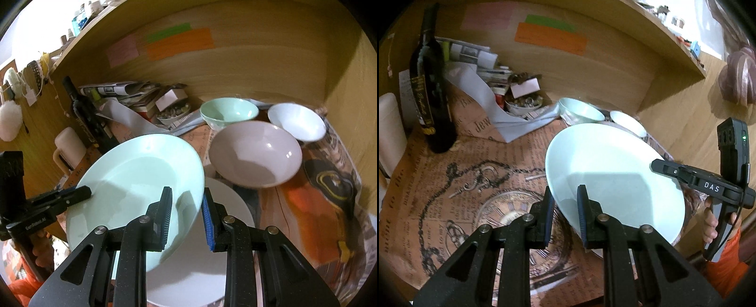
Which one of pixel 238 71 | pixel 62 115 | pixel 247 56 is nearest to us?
pixel 247 56

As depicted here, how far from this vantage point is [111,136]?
0.414 m

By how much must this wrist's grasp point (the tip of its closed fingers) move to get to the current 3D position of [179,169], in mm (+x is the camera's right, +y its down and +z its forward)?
(-7, -24, 18)

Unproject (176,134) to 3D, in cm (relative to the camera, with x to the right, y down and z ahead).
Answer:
(-2.2, -5.8, 38.6)

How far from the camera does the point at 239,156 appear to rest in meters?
0.276

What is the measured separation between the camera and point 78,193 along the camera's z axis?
0.503 feet

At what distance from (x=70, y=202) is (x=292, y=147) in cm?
34.9

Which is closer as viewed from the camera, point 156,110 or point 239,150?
point 239,150

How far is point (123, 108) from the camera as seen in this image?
383 millimetres

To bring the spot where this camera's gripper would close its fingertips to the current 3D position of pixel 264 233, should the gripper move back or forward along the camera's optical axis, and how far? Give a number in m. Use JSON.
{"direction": "back", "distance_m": 0.063}

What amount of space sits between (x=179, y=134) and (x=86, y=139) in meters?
0.360

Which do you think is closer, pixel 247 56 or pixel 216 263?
pixel 216 263

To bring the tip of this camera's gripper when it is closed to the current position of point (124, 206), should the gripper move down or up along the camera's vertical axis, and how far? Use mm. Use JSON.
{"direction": "down", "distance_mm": 22}

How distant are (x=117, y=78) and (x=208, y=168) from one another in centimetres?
48.8

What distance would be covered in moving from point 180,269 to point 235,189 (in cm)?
15.2

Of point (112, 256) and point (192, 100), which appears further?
point (192, 100)

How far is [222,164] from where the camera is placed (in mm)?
238

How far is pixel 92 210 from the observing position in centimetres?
15.6

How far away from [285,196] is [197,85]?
0.373 meters

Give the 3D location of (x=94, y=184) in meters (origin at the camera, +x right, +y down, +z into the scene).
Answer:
(-0.130, 0.040, 0.179)

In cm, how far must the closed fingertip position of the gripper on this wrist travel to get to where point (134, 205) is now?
6.4

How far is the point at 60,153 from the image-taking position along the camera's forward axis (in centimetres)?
34.0

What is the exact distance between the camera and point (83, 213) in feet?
0.500

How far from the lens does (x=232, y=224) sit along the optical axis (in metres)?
0.075

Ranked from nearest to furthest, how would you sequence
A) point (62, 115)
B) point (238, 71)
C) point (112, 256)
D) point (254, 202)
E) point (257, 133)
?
point (112, 256) < point (254, 202) < point (257, 133) < point (238, 71) < point (62, 115)

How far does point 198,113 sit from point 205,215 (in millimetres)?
339

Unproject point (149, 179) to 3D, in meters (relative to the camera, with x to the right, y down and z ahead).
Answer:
(-0.039, 0.026, 0.161)
